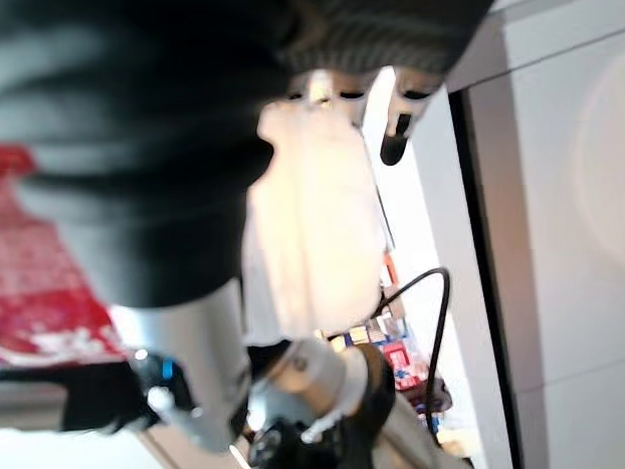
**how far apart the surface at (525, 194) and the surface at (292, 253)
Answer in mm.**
The distance is about 369 millimeters.

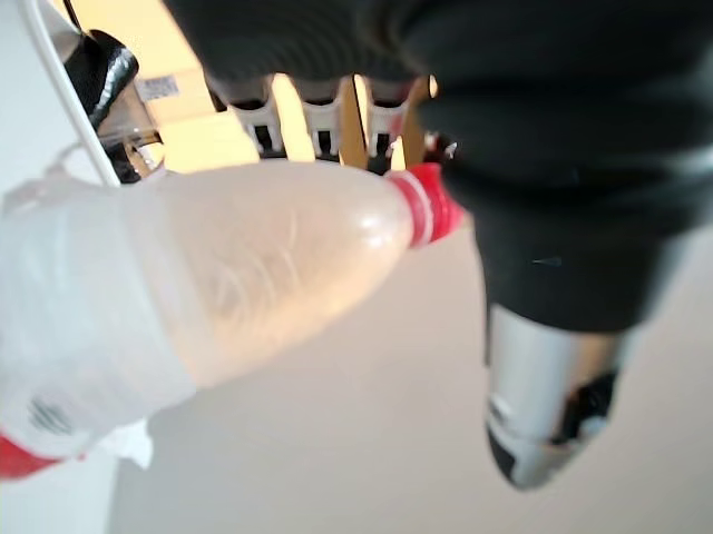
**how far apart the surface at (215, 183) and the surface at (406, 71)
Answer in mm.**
The distance is about 48 millimeters.

